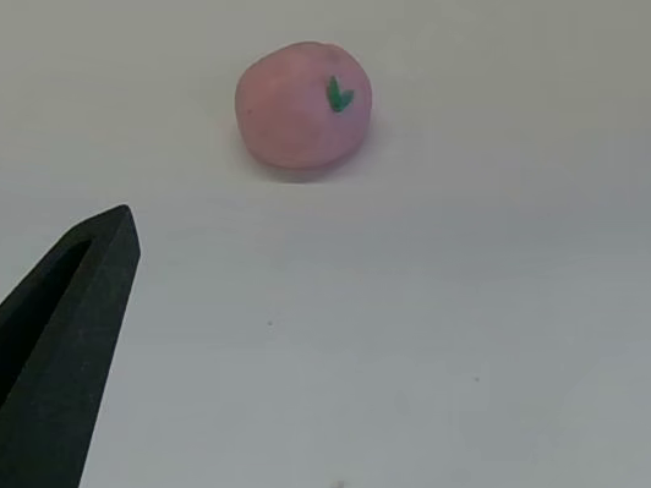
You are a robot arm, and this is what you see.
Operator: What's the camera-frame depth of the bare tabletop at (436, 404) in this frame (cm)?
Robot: 28.3 cm
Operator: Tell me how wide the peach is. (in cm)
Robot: 6.3 cm
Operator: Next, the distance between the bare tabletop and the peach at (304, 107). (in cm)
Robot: 13.8 cm
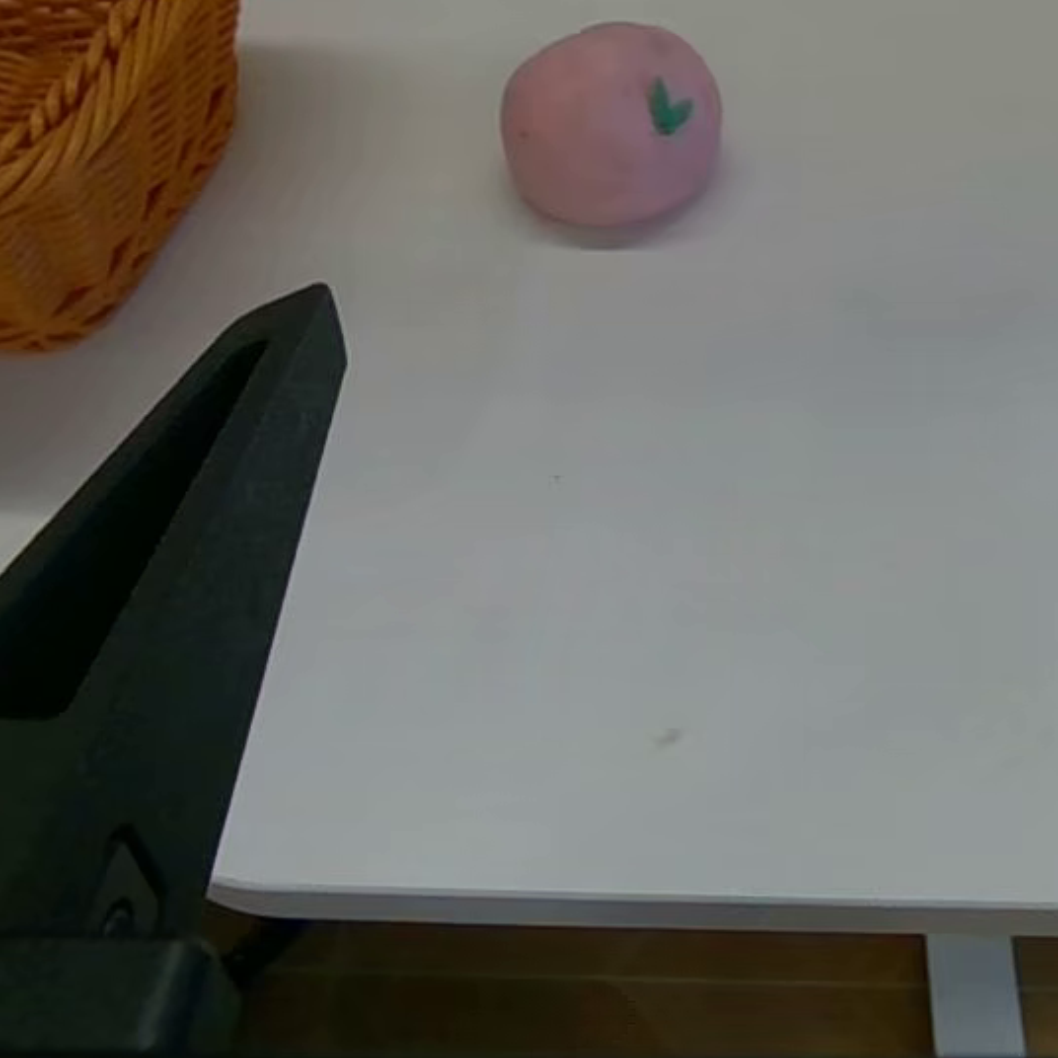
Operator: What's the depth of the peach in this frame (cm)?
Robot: 33.7 cm
